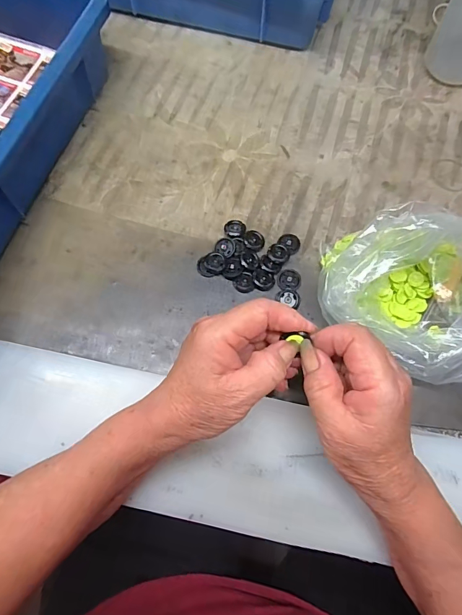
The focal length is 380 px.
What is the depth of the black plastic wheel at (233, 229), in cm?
35.4
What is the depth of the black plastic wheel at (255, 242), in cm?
34.9
